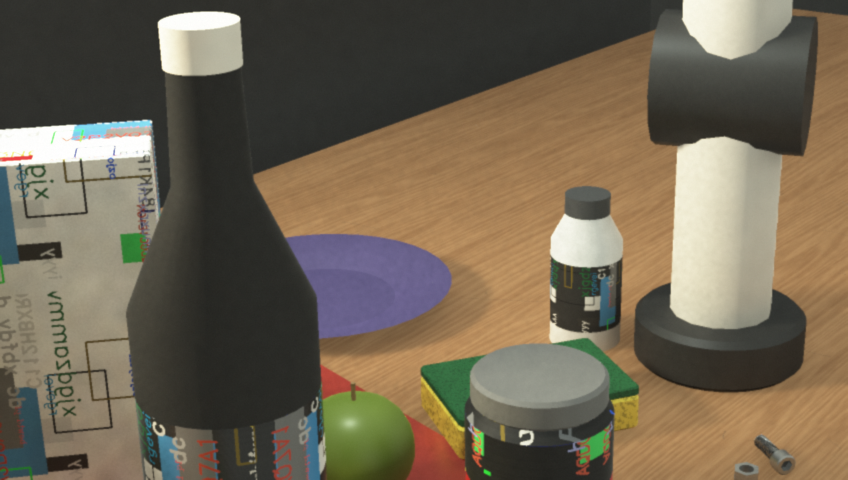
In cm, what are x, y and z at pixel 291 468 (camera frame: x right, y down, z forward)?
(-5.3, 9.1, 56.1)

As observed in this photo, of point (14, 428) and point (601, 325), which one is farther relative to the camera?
point (601, 325)

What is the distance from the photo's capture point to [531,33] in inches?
72.46

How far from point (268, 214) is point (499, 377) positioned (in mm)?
174

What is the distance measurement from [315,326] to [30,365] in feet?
0.622

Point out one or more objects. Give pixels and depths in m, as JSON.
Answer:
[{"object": "nut", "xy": [745, 471], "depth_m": 0.790}, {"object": "jar", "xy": [539, 416], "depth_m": 0.648}]

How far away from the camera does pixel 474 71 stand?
176.3cm

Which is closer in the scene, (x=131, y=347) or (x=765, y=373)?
(x=131, y=347)

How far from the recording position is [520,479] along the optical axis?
659 millimetres

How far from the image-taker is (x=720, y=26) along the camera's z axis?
81.8 cm

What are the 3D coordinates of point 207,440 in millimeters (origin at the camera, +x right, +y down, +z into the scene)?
(-84, 77, 544)

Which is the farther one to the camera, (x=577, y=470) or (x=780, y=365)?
(x=780, y=365)

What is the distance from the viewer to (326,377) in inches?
35.90

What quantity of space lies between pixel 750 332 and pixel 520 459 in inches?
11.07

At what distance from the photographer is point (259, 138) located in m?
1.495

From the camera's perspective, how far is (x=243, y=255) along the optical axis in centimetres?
53.4

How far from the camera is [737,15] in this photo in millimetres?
812

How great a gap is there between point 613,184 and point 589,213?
0.349 metres
